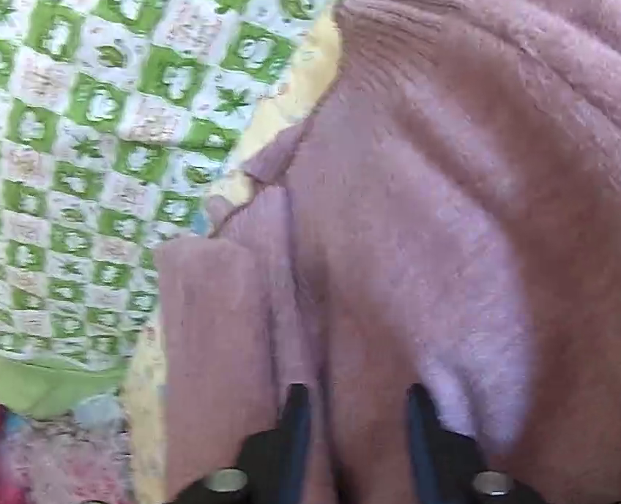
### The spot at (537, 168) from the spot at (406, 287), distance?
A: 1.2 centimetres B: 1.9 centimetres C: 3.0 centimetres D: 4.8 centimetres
D

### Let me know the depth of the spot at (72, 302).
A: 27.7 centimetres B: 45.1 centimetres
B

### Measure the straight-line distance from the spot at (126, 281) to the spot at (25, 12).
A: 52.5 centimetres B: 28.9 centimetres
B

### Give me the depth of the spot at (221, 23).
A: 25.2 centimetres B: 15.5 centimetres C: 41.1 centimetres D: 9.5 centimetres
A

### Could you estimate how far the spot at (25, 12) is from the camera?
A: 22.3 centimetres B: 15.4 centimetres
A

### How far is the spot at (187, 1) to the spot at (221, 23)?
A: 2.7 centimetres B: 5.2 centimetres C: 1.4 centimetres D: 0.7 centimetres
A

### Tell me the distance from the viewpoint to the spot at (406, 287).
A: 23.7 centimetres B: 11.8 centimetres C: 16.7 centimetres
B

